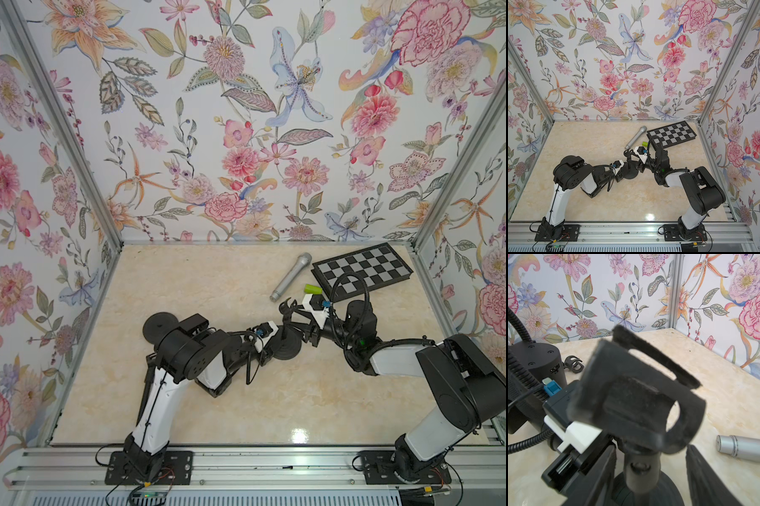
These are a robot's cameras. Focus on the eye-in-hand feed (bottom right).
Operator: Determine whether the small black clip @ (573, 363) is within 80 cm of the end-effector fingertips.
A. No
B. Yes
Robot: B.
